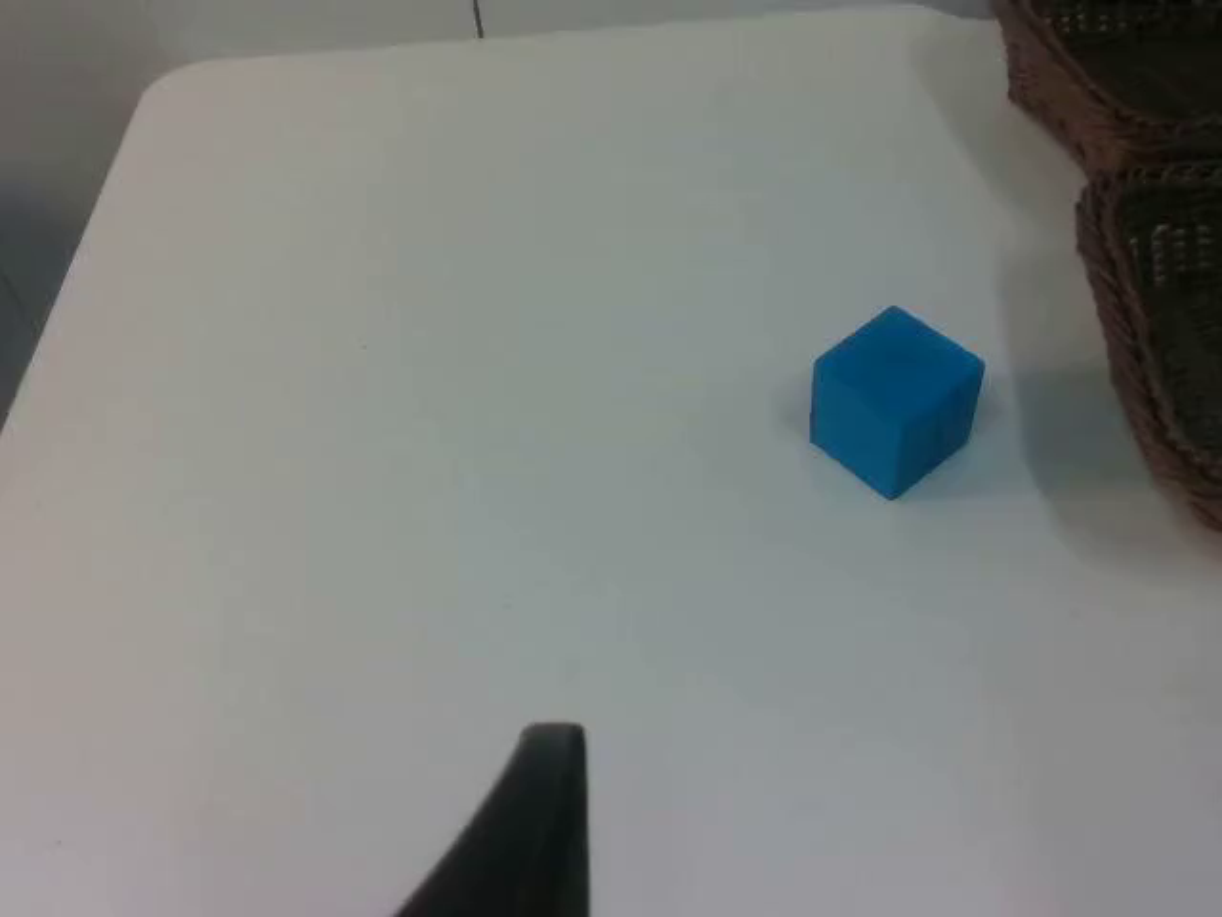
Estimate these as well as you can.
[request] What's the actual width across the blue cube?
A. 11.2 cm B. 7.2 cm
[reply] B. 7.2 cm
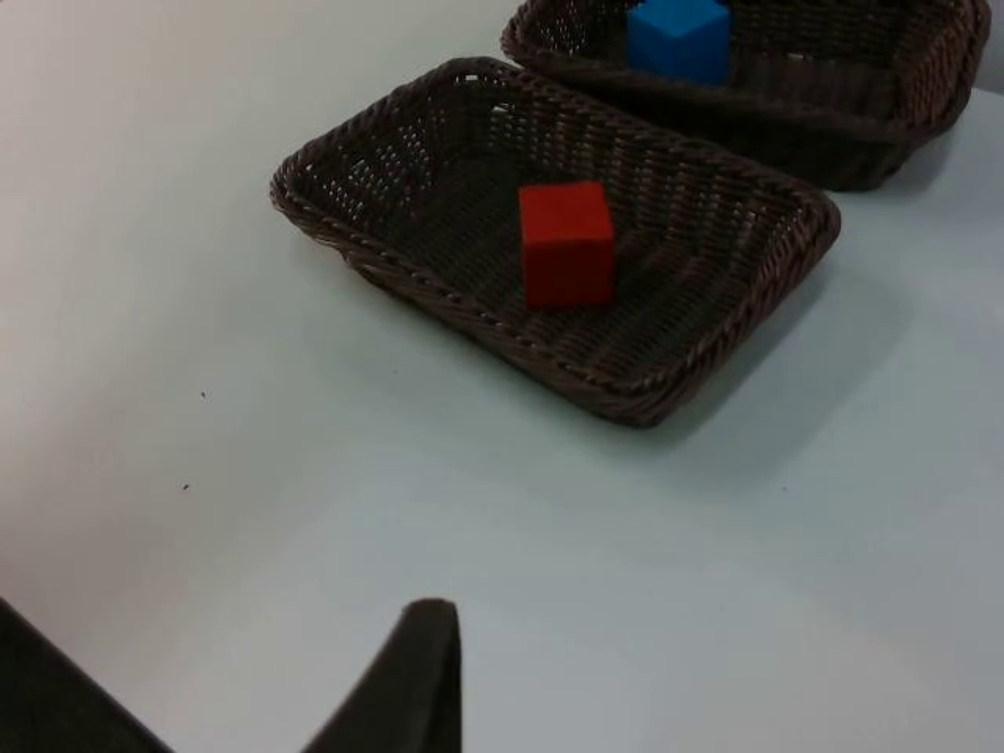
[request] What's the actual width across the red cube at (x=567, y=215)?
A. 4.8 cm B. 1.3 cm C. 2.5 cm D. 0.6 cm
[reply] A. 4.8 cm
